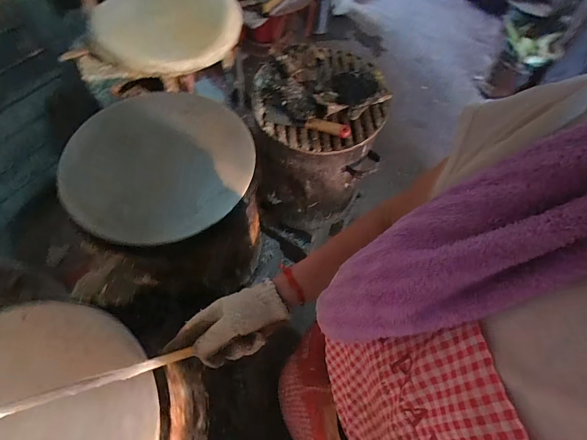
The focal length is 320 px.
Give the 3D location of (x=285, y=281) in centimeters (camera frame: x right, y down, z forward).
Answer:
(-1.1, 8.5, 44.6)

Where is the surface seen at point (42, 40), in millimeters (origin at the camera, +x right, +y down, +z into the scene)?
(-952, -683, 1233)

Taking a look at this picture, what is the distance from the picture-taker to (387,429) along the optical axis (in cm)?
25.9

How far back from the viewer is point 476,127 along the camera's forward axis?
27.7 cm

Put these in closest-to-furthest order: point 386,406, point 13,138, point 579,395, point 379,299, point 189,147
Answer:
point 579,395
point 379,299
point 386,406
point 189,147
point 13,138

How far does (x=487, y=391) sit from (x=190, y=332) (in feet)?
1.12

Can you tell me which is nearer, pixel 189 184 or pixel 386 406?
pixel 386 406

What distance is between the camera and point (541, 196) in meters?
0.17

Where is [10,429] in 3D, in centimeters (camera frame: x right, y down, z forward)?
(-37.0, 27.5, 42.5)

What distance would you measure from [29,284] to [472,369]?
5.222 ft

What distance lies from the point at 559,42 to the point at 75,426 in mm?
2949

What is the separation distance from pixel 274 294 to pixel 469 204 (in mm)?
288

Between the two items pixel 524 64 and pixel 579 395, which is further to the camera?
pixel 524 64

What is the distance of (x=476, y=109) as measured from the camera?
0.28 m

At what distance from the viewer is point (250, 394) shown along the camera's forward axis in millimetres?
1207

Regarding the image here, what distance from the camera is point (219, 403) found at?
1.16 metres

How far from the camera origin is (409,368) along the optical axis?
246 mm

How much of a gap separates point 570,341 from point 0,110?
5.778 ft

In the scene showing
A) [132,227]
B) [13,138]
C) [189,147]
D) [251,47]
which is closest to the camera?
[132,227]

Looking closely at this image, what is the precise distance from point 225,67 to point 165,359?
0.86 m

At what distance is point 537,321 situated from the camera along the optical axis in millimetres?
171

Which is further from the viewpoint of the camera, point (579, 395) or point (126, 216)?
point (126, 216)

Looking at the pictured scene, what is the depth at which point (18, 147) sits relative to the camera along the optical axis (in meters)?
1.39
